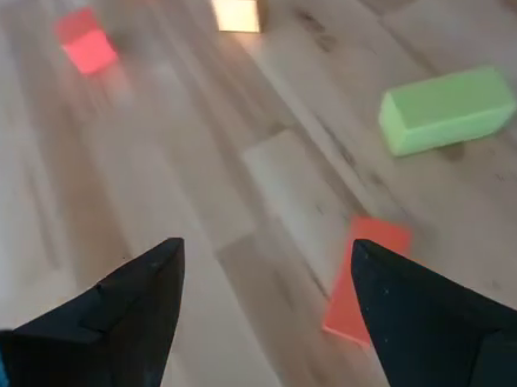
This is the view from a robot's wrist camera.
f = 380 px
Q1. Work out how much the end effector should move sideways and vertically to point at the orange block @ column 237, row 6. Measure in millimetres. A rough figure will do. Return JSON. Positive means right and down.
A1. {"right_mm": -13, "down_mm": -87}

Q2. Q: Based on the wrist camera image, which vertical direction must the end effector shift to point directly at the red cube? Return JSON.
A2. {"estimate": "up"}

Q3. How much should the claw move across and up or down to aim at the green block @ column 446, row 108? Measure in millimetres. A rough figure will do. Return JSON. Use signs: + is right and down.
A3. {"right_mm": 99, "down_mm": -28}

Q4. Please estimate how far the flat-lying red block @ column 345, row 305 lies ahead of the gripper tips along its pointing axis. Measure in millimetres. A rough figure will do. Return JSON.
A4. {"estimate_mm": 60}

